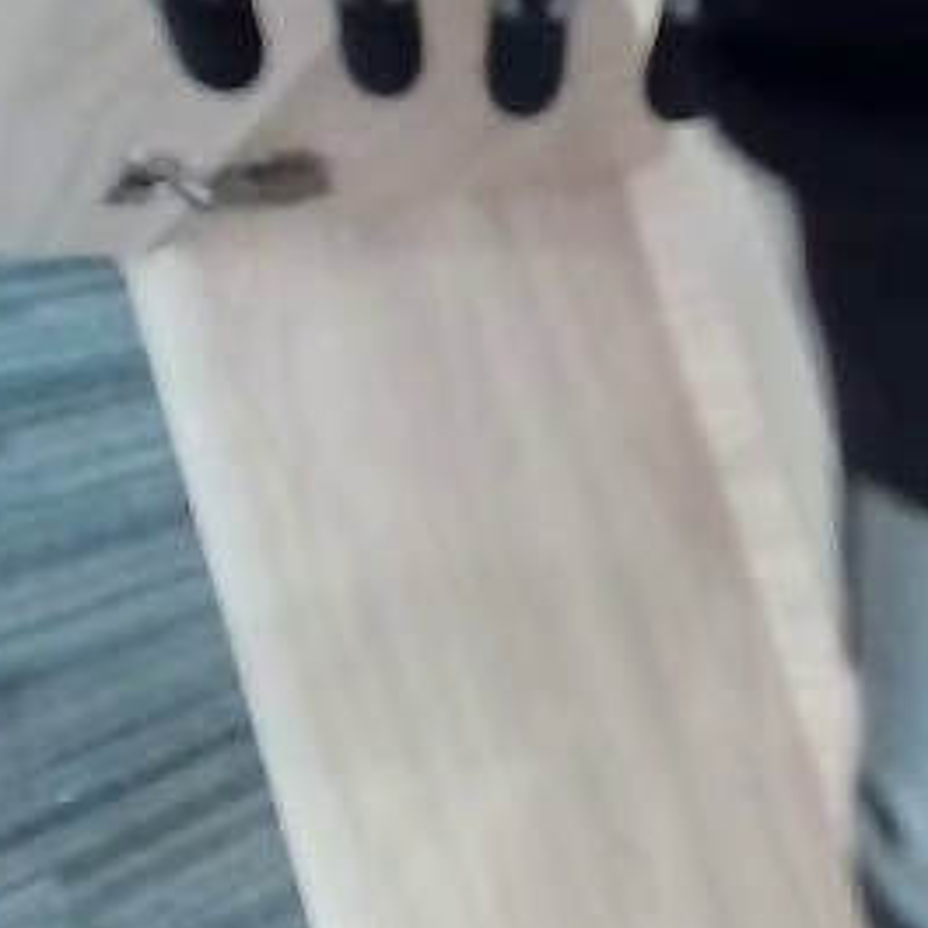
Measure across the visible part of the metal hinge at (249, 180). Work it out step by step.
Real size ≈ 10.3 cm
Edges: (113, 183), (330, 179)
Apparent size = √((330 - 113)² + (183 - 179)²) = 217 px
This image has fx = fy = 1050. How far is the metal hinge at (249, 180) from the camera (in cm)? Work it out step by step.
Depth = focal length × real size / apparent size = 1050 × 10.3 / 217 = 49.8 cm
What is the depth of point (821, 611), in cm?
72.3
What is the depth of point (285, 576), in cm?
58.4
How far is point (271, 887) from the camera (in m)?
0.599
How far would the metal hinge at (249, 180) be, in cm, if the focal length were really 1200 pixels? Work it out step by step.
Depth = focal length × real size / apparent size = 1200 × 10.3 / 217 = 57.0 cm
